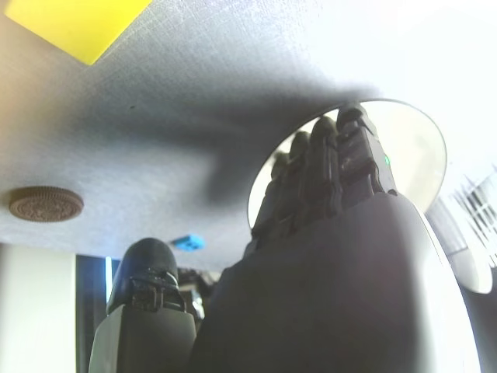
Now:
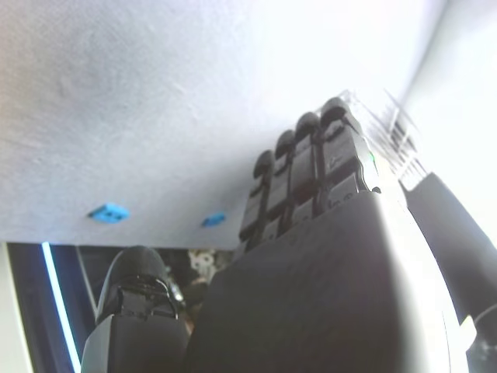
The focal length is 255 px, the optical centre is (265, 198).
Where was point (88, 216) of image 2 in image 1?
[172, 243]
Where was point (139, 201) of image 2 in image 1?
[217, 235]
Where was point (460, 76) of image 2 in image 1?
out of view
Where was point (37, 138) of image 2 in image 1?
[165, 182]
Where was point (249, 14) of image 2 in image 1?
[400, 94]
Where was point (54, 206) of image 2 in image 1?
[148, 233]
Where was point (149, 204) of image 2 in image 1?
[224, 238]
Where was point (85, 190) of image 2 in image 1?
[180, 223]
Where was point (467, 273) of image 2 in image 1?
out of view
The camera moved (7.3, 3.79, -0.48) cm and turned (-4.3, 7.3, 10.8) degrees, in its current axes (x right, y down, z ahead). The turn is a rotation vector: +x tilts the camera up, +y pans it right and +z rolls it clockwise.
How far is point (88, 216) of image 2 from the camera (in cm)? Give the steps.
In image 1: (172, 243)
Lens distortion: small
Without the rotation = (172, 243) rotated by (4.3, -7.3, -10.8) degrees = (144, 246)
Parallax in x = 144 - 88 = 56 px
Pixels from centre = 144 - 265 = -121 px
Depth = (focal length × move right - pixels from centre × move ahead) / parallax = (255 × 7.3 - (-121) × (-0.48)) / 56 = (1861.5 - 58.08) / 56 = 1803.42 / 56 = 32.2 cm
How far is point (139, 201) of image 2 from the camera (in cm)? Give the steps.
In image 1: (217, 235)
Lens distortion: small
Without the rotation = (217, 235) rotated by (4.3, -7.3, -10.8) degrees = (189, 228)
Parallax in x = 189 - 139 = 50 px
Pixels from centre = 189 - 265 = -76 px
Depth = (focal length × move right - pixels from centre × move ahead) / parallax = (255 × 7.3 - (-76) × (-0.48)) / 50 = (1861.5 - 36.48) / 50 = 1825.02 / 50 = 36.5 cm
